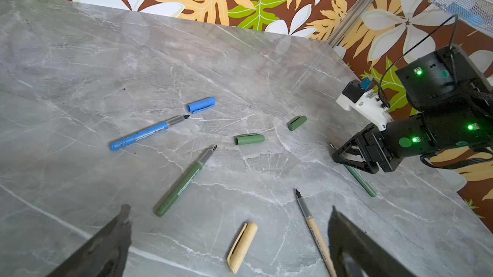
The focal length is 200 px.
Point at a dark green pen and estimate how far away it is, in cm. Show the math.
Position in the image: (199, 164)
Edge pixels: (157, 215), (214, 145)
Size in pixels = √((214 − 157)² + (215 − 145)²) = 90 px
Actual size ≈ 12.0 cm
Depth = focal length × actual size / size in pixels = 200 × 12.0 / 90 = 26.7 cm
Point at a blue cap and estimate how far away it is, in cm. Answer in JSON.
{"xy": [207, 103], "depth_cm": 36.0}
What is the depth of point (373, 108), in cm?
34.8
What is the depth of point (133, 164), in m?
0.27
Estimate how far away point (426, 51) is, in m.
0.58
